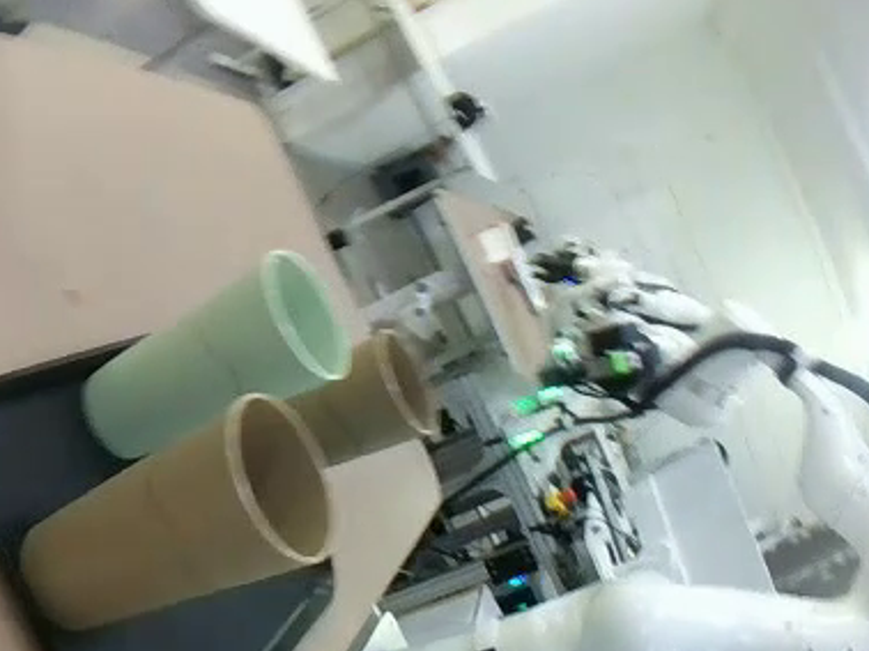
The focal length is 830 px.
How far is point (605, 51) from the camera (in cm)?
463.6
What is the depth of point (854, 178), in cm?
383.4
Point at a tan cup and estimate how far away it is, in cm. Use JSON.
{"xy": [221, 511], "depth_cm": 35.5}
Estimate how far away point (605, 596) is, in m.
0.897
